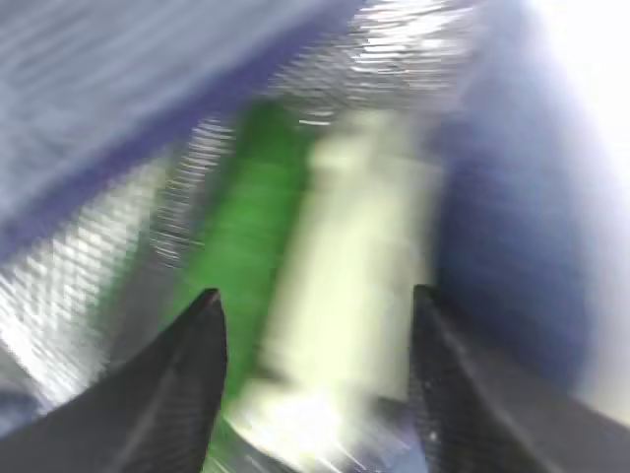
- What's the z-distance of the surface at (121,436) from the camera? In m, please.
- 0.063 m
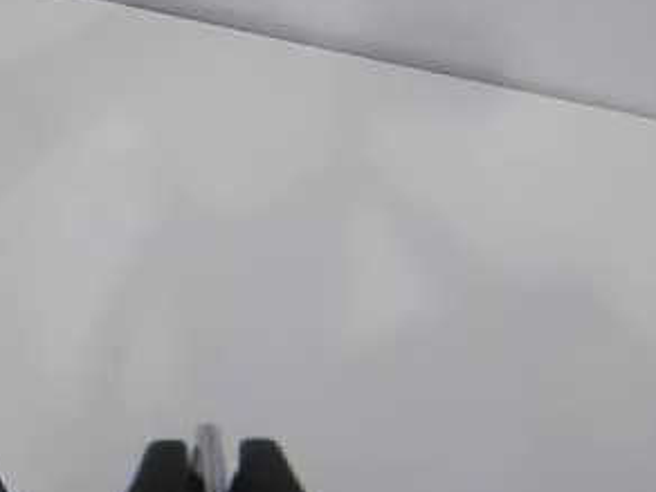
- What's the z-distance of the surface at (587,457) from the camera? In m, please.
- 0.349 m
